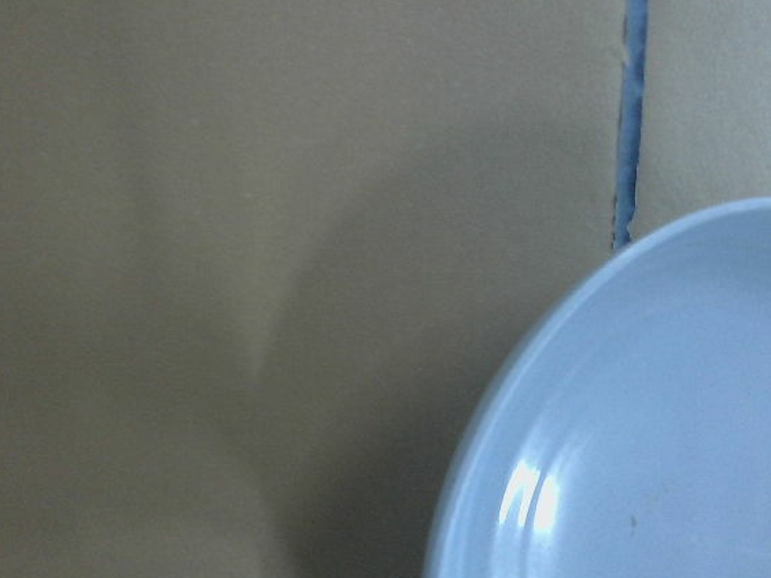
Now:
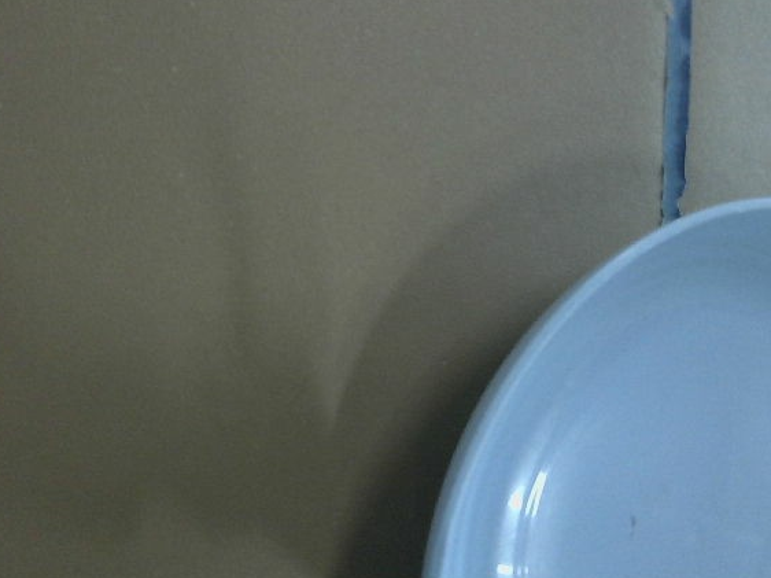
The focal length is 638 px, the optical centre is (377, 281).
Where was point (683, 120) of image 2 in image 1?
[635, 154]
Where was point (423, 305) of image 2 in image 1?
[404, 316]
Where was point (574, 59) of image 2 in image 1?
[539, 103]
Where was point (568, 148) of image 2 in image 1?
[533, 180]
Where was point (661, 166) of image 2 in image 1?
[614, 195]
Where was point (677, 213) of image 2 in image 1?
[627, 235]
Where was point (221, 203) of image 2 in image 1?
[235, 231]
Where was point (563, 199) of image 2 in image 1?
[527, 224]
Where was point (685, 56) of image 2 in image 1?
[638, 98]
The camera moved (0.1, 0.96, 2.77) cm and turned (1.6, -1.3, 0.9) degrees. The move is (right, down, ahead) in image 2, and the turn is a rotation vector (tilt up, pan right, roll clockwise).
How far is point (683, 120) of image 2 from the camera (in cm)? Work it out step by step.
Match in image 1: (635, 154)
Lens distortion: small
With the camera's turn undone = (635, 154) rotated by (-1.6, 1.3, -0.9) degrees = (649, 167)
Parallax in y = 167 − 120 = 47 px
Pixels from centre = 167 − 281 = -114 px
Depth = (focal length × move down − pixels from centre × move ahead) ÷ parallax = (638 × 0.96 − (-114) × 2.77) ÷ 47 = (612.48 − (-315.78)) ÷ 47 = 928.26 ÷ 47 = 19.8 cm
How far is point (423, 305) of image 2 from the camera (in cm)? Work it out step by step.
Match in image 1: (404, 316)
Lens distortion: small
With the camera's turn undone = (404, 316) rotated by (-1.6, 1.3, -0.9) degrees = (419, 333)
Parallax in y = 333 − 305 = 28 px
Pixels from centre = 333 − 281 = 52 px
Depth = (focal length × move down − pixels from centre × move ahead) ÷ parallax = (638 × 0.96 − 52 × 2.77) ÷ 28 = (612.48 − 144.04) ÷ 28 = 468.44 ÷ 28 = 16.7 cm
